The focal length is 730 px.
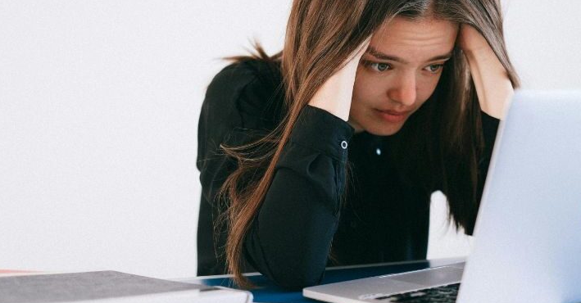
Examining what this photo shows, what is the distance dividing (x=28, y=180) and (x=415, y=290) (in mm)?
1671

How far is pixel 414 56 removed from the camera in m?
1.22

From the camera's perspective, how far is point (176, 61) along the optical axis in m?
2.50

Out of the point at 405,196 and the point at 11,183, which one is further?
the point at 11,183

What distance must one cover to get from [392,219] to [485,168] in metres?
0.23

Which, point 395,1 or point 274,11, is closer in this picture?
point 395,1

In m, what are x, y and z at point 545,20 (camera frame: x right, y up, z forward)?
(1.06, 0.55, 3.02)

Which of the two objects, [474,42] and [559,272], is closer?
[559,272]

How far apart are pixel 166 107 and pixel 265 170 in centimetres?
136

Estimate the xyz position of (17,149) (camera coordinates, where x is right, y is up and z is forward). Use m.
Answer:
(-0.84, 0.01, 2.25)

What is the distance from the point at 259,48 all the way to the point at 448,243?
1800mm

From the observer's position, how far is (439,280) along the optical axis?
101 centimetres

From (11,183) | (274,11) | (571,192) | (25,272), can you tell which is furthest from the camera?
(274,11)

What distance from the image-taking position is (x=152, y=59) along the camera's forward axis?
2455 mm

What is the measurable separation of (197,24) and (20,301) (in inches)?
76.8

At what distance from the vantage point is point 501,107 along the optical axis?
4.53ft

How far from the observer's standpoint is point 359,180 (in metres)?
1.58

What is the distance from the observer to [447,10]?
1228 mm

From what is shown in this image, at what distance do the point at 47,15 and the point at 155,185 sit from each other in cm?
65

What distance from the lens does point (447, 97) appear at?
1504 millimetres

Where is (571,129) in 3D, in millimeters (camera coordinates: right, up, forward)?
(278, 21, 718)

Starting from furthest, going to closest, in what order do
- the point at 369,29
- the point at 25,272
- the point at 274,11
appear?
the point at 274,11
the point at 369,29
the point at 25,272

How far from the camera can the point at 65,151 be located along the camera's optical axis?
232 cm
